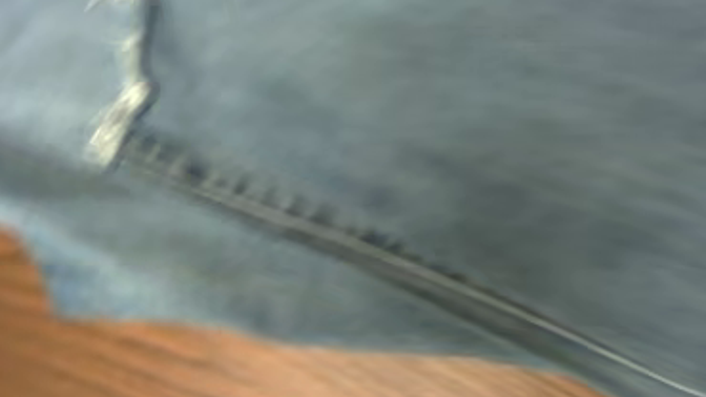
the spot at pixel (77, 184) distance from lens: 0.299m
the spot at pixel (63, 205) observed depth: 0.305m
the spot at pixel (453, 84) compared to the spot at pixel (21, 212), nearer: the spot at pixel (453, 84)
camera range to the spot at pixel (210, 197): 0.278m
measured depth of the spot at pixel (287, 258): 0.273m
est. distance the spot at pixel (287, 258) to the spot at pixel (298, 371): 0.056m
the spot at pixel (21, 212) to the spot at pixel (210, 197) dist: 0.114m
